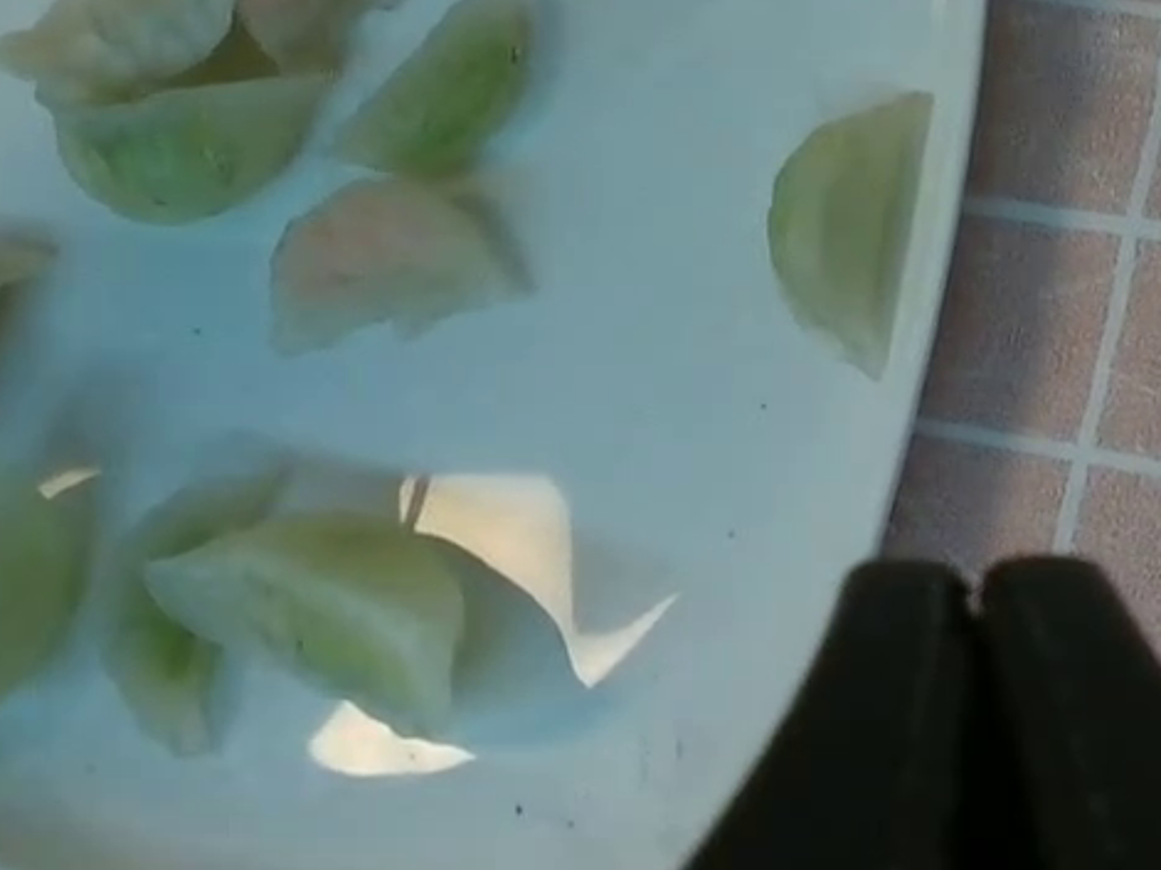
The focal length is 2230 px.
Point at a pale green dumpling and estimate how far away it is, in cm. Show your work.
Pixel: (844, 186)
Endpoints: (770, 212), (909, 236)
Size in the image = sqrt((909 - 770)^2 + (236 - 212)^2) = 141 px
Physical size ≈ 2.4 cm
Distance = focal length * physical size / size in the image = 2230 * 2.4 / 141 = 38.0 cm
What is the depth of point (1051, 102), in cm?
39.3
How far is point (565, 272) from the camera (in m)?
0.406
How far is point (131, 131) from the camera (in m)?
0.413
